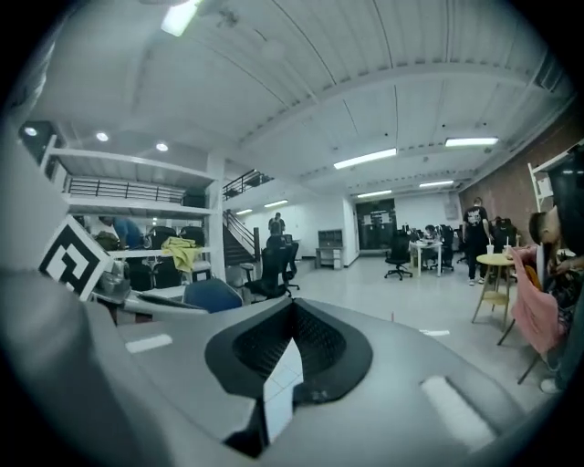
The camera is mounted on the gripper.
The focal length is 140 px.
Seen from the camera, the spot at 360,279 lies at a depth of 2.92 m.
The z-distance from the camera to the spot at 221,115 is 1.47 m.
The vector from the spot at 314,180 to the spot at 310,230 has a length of 1.80 m.
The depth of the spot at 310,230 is 4.84 m.
